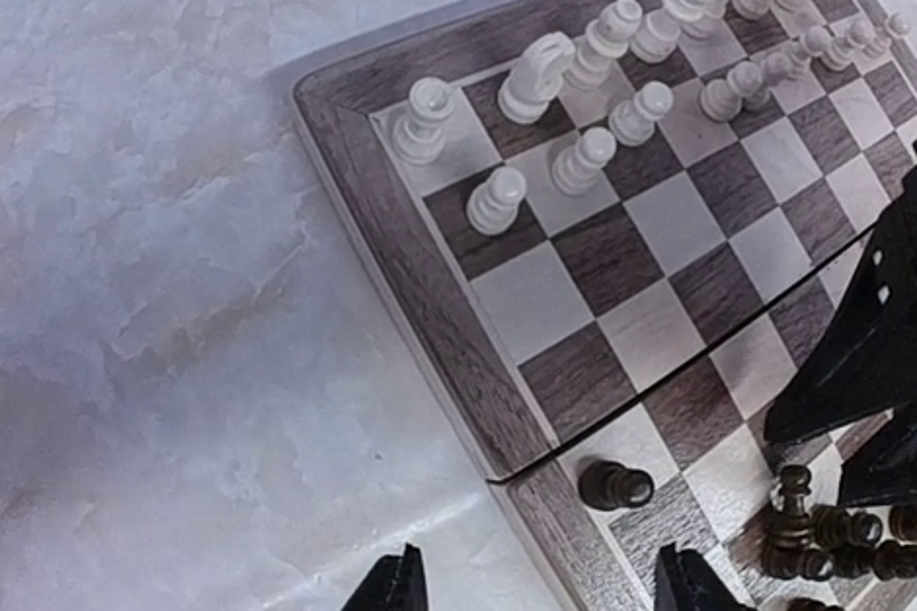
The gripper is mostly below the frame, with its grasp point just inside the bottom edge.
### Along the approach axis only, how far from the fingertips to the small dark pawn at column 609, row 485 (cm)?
7.8 centimetres.

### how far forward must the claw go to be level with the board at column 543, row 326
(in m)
Estimated 0.118 metres.

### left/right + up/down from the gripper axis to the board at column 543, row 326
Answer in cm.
Aligning the claw with the board at column 543, row 326 in the gripper's frame takes 0.3 centimetres to the right and 3.1 centimetres down.

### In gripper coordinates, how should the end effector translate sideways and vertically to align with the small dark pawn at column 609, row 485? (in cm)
Move the gripper 2.2 centimetres to the right and 6.0 centimetres down.

